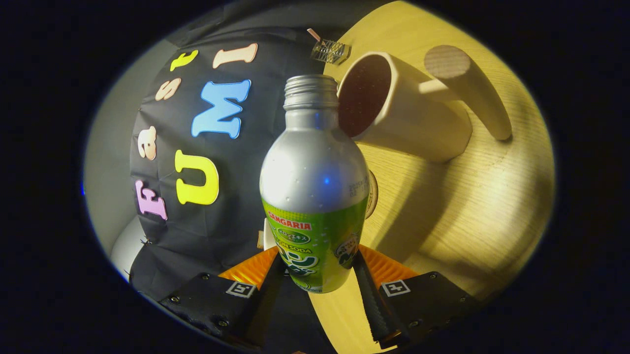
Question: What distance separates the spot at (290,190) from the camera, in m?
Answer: 0.073m

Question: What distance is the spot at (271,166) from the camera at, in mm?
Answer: 77mm

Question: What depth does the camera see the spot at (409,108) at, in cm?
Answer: 6.1cm

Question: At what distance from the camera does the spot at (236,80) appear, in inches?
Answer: 21.2in

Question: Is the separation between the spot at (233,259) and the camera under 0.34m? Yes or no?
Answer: no

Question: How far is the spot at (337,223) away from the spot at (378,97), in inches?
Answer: 4.8in

